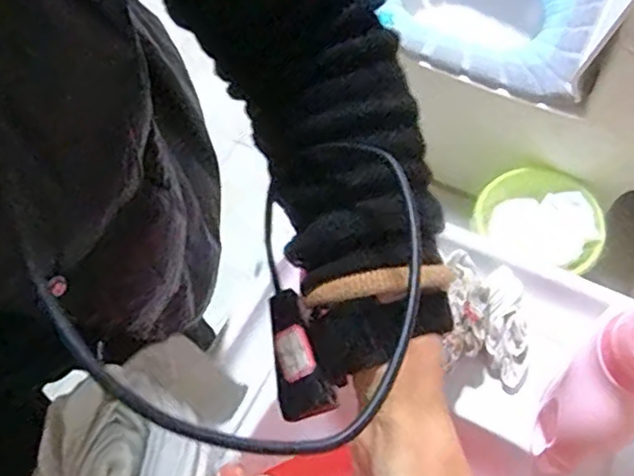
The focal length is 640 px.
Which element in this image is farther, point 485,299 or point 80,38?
point 485,299

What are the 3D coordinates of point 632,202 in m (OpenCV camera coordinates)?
(0.579, -0.064, 1.108)

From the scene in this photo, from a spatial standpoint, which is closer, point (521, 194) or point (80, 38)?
point (80, 38)

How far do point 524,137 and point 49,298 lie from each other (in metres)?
1.155

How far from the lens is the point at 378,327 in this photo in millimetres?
322

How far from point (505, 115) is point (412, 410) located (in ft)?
3.456

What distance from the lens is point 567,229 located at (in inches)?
46.13

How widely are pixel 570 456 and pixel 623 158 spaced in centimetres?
79.9

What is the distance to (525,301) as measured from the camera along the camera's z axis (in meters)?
0.596

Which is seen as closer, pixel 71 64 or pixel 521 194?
pixel 71 64

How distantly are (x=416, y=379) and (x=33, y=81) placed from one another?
210 mm

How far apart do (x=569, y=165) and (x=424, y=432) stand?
99.9 cm

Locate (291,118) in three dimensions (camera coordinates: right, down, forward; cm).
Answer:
(-1.2, -6.5, 35.0)

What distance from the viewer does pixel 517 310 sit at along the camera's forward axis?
582mm

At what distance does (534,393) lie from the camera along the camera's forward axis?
59.5 centimetres

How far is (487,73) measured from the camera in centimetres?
107.7

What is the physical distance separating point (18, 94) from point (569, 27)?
1089 millimetres

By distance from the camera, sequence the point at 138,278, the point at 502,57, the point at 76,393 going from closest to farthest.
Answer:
the point at 76,393
the point at 138,278
the point at 502,57

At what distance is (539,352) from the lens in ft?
1.963

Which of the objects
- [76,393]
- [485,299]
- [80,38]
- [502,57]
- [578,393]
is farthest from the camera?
[502,57]

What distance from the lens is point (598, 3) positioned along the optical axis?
1.091m

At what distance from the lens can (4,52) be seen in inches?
8.37

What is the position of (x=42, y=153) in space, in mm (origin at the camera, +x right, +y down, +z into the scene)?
(-93, -29, 236)
